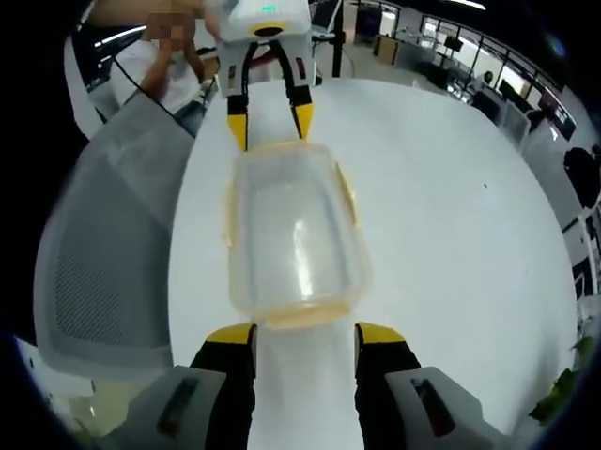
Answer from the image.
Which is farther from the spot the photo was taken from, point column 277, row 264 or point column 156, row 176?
point column 156, row 176
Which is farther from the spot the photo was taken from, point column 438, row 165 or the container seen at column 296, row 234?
point column 438, row 165
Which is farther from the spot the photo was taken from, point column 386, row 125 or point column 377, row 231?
point column 386, row 125
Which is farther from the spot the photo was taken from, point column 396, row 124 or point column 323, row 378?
point column 396, row 124
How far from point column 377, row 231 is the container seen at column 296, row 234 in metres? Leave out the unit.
0.103
